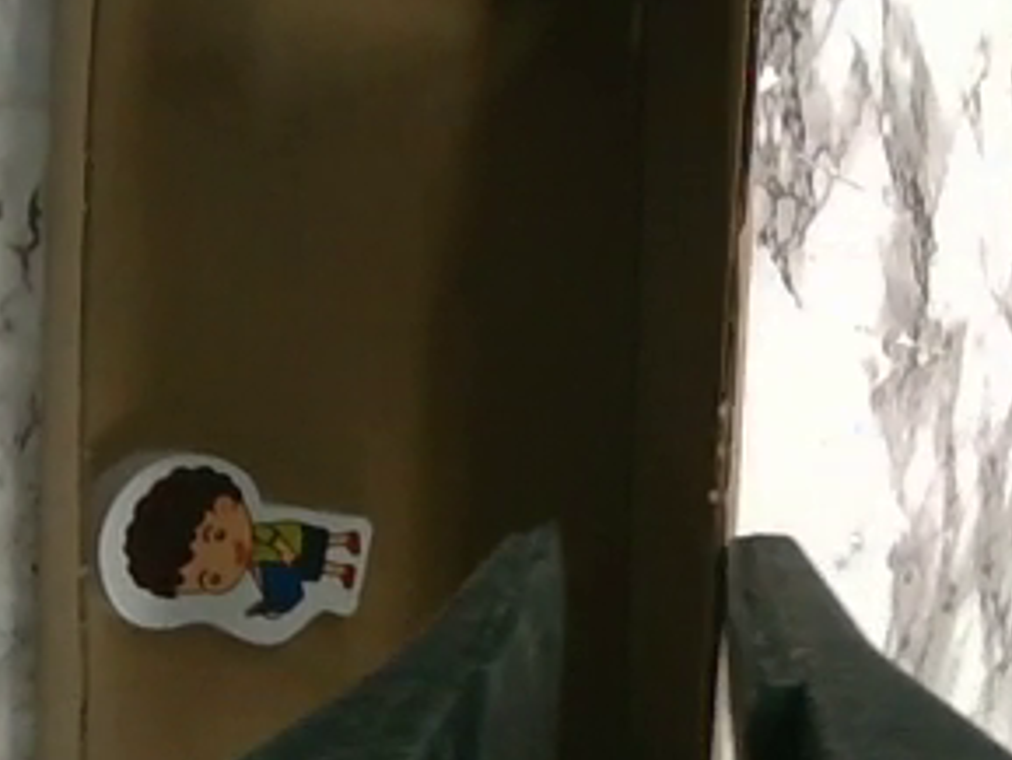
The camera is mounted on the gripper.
| the small cartoon-child sticker max extent | 4.7 cm. |
| width of the small cartoon-child sticker | 2.8 cm. |
